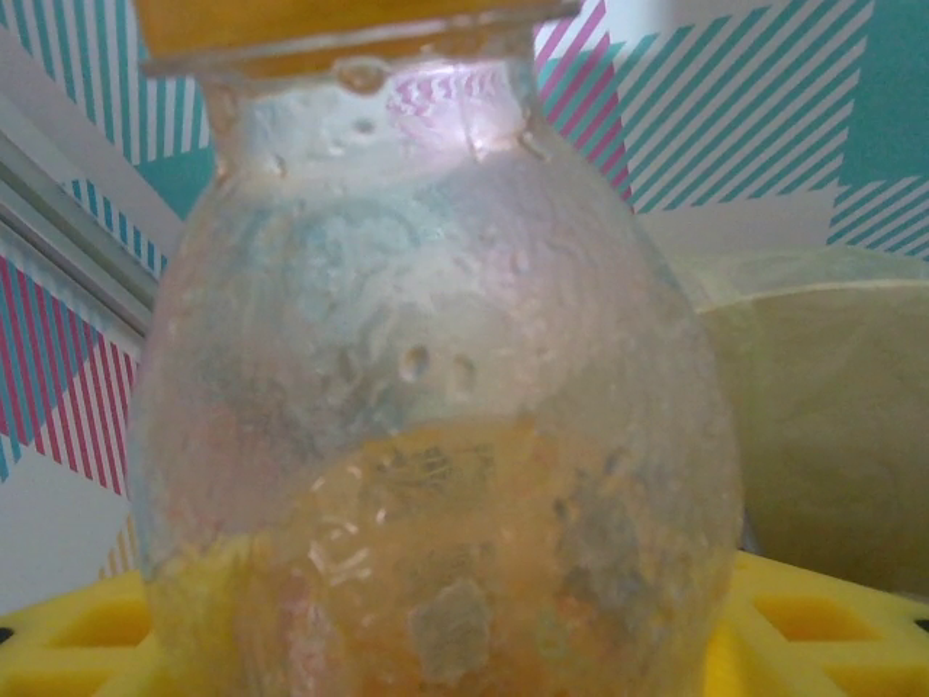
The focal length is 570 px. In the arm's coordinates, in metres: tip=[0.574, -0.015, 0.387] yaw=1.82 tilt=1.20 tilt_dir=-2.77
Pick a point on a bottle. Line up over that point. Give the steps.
Bottle: pixel (433, 465)
Where the gripper would land: (461, 566)
Gap right in the picture ≈ 0.011 m (measured parallel to the ground, though from here the point appears left of the landing spot)
Gap up in the picture ≈ -0.008 m (measured parallel to the ground, though from here the point appears above the landing spot)
Picture right, in the arm's axes = (cos(yaw), sin(yaw)) = (cos(1.82), sin(1.82)) = (-0.247, 0.969)
Picture up, in the arm's axes = (-sin(yaw), cos(yaw)) = (-0.969, -0.247)
Move = gap right * picture right + gap up * picture up = 0.011 * (-0.247, 0.969) + (-0.008) * (-0.969, -0.247) = (0.005, 0.013) m
New position = tip + move = (0.574, -0.015) + (0.005, 0.013) = (0.579, -0.002) m
Length of the move = sqrt(0.005^2 + 0.013^2) = 0.014 m
Lined up already (within 0.02 m)? 0.014 < 0.02, so yes
